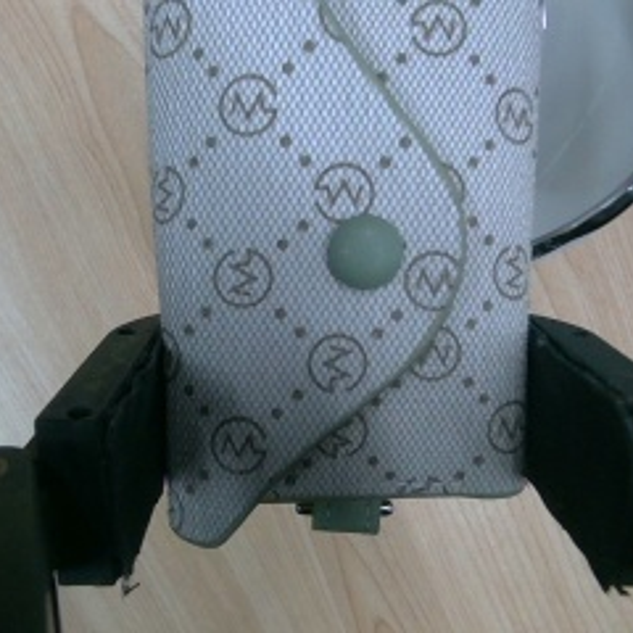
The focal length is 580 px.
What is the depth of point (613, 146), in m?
0.13
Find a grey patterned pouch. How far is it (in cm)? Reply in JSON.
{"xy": [346, 238], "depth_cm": 7.9}
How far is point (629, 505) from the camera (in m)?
0.07
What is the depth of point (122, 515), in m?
0.07
